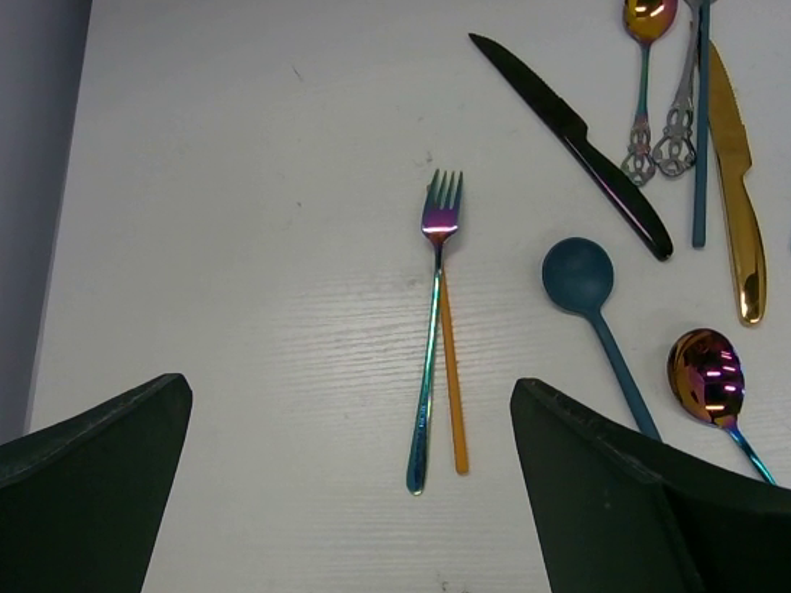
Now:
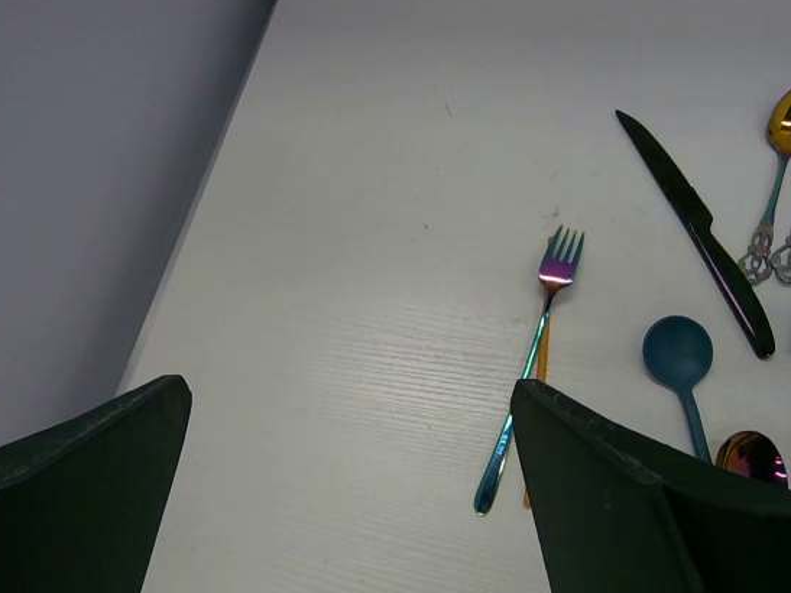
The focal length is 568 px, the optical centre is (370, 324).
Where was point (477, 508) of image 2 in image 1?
[411, 488]
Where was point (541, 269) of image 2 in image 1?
[424, 222]
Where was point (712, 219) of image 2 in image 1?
[587, 127]
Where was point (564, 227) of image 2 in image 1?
[441, 171]
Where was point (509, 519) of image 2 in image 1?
[445, 491]
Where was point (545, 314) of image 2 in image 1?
[439, 269]
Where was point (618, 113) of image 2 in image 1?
[472, 36]
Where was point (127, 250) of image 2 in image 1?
out of view
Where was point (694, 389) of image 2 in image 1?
[602, 310]
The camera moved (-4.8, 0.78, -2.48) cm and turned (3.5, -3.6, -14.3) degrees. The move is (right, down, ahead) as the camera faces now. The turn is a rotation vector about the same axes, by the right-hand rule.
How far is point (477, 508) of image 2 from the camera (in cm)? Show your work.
In image 1: (411, 488)
Lens distortion: small
Corrected for the turn = (411, 488) rotated by (-3.5, 3.6, 14.3) degrees = (401, 536)
Disparity in x = 401 − 477 = -76 px
Pixels from centre = 401 − 370 = 31 px
Depth = (focal length × move right − pixels from centre × move ahead) / disparity = (568 × (-4.8) − 31 × (-2.48)) / (-76) = (-2726.4 − (-76.88)) / (-76) = -2649.52 / (-76) = 34.9 cm
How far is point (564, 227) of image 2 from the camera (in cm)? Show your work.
In image 1: (441, 171)
Lens distortion: small
Corrected for the turn = (441, 171) rotated by (-3.5, 3.6, 14.3) degrees = (507, 232)
Disparity in x = 507 − 564 = -57 px
Pixels from centre = 507 − 370 = 137 px
Depth = (focal length × move right − pixels from centre × move ahead) / disparity = (568 × (-4.8) − 137 × (-2.48)) / (-57) = (-2726.4 − (-339.76)) / (-57) = -2386.64 / (-57) = 41.9 cm
